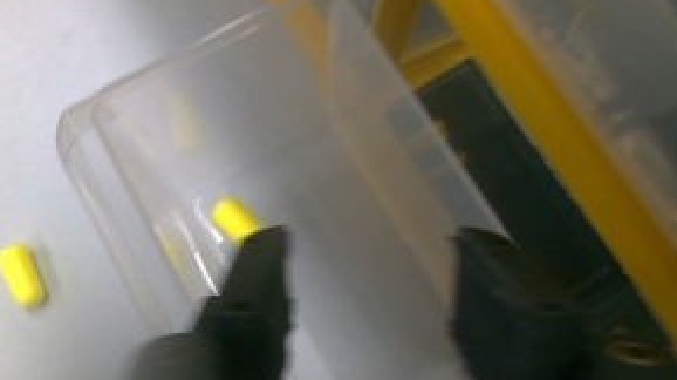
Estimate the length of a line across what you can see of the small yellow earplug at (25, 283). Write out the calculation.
Real size ≈ 2.5 cm
Endpoints: (8, 247), (36, 304)
Size in pixels = √((36 - 8)² + (304 - 247)²) = 64 px
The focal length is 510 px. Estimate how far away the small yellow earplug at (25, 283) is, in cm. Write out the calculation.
Depth = focal length × real size / size in pixels = 510 × 2.5 / 64 = 19.9 cm
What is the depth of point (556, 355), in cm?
7.1
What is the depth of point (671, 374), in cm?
6.2
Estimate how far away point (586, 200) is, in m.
0.105
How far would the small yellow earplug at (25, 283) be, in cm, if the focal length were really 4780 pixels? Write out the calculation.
Depth = focal length × real size / size in pixels = 4780 × 2.5 / 64 = 186.7 cm
